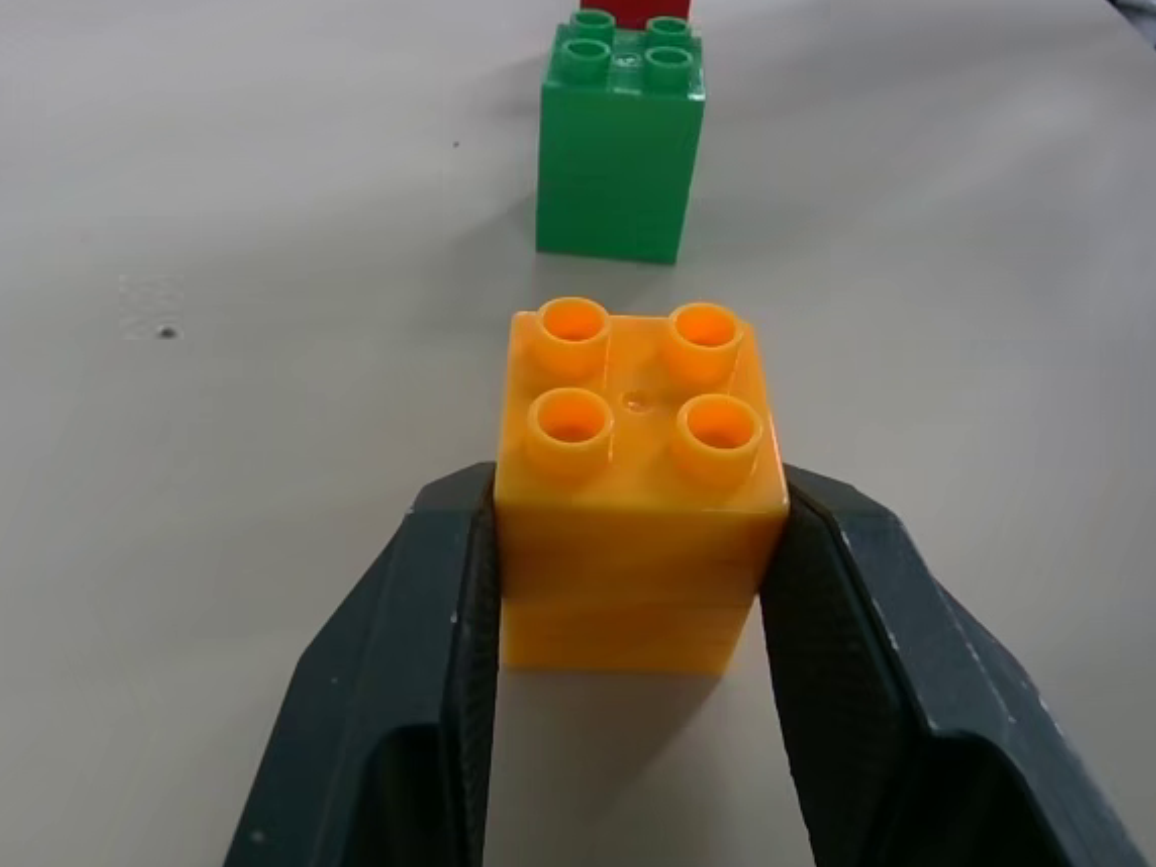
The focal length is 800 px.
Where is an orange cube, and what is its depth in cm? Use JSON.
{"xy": [631, 479], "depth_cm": 8.5}
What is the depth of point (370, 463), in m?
0.125
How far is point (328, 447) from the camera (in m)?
0.130
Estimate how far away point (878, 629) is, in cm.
6.5
